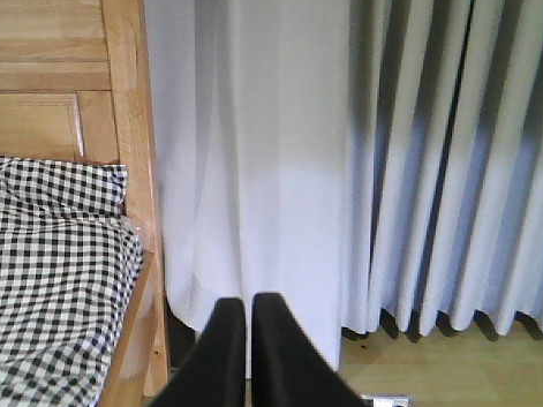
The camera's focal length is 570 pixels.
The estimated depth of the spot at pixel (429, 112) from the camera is four feet.
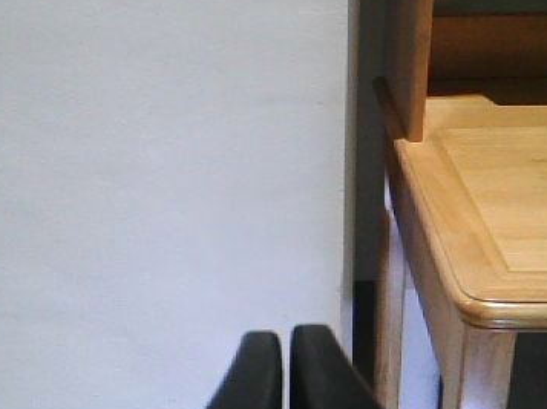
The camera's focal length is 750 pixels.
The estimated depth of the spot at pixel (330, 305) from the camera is three feet.
